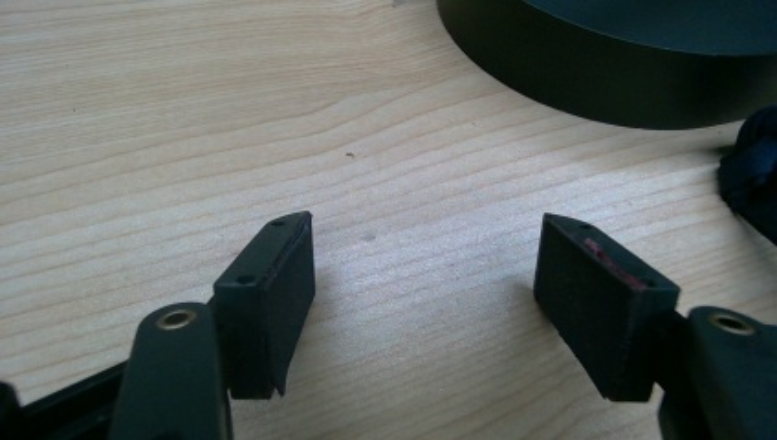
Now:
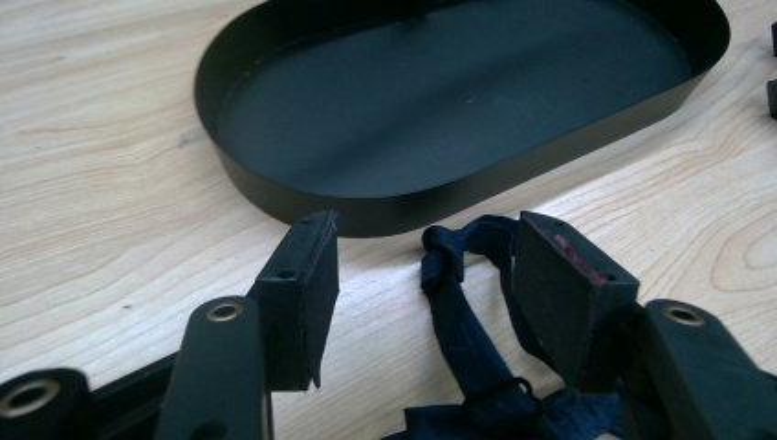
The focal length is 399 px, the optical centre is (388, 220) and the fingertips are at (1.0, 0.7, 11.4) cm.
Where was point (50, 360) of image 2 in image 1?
[268, 195]
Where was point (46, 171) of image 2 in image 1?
[252, 12]
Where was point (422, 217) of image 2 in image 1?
[715, 114]
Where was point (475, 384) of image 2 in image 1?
out of view
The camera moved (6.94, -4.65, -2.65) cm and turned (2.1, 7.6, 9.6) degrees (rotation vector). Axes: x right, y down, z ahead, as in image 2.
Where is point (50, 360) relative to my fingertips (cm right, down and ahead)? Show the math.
Match in image 1: (268, 195)
Lens distortion: small
Corrected for the turn = (268, 195) rotated by (-2.1, -7.6, -9.6) degrees = (206, 235)
Parallax in x = 206 - 50 = 156 px
Pixels from centre = 206 - 388 = -182 px
Depth = (focal length × move right - pixels from centre × move ahead) / parallax = (399 × 6.94 - (-182) × (-2.65)) / 156 = (2769.06 - 482.3) / 156 = 2286.76 / 156 = 14.7 cm
Right of the camera ≈ -12.6 cm
Down from the camera ≈ 5.2 cm
From the fingertips = (right, down, depth) - fingertips = (-12.6, 5.2, 14.7) - (1.0, 0.7, 11.4) = (-13.6, 4.5, 3.3) cm
Is that point where the fingertips would close? no
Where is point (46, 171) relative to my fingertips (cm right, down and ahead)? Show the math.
Match in image 1: (252, 12)
Lens distortion: small
Corrected for the turn = (252, 12) rotated by (-2.1, -7.6, -9.6) degrees = (159, 49)
Parallax in y = 49 - 171 = -122 px
Pixels from centre = 49 - 220 = -171 px
Depth = (focal length × move down - pixels from centre × move ahead) / parallax = (399 × (-4.65) - (-171) × (-2.65)) / (-122) = (-1855.35 - 453.15) / (-122) = -2308.5 / (-122) = 18.9 cm
Right of the camera ≈ -16.4 cm
Down from the camera ≈ -2.4 cm
From the fingertips = (right, down, depth) - fingertips = (-16.4, -2.4, 18.9) - (1.0, 0.7, 11.4) = (-17.4, -3.1, 7.5) cm
Is that point where the fingertips would close? no
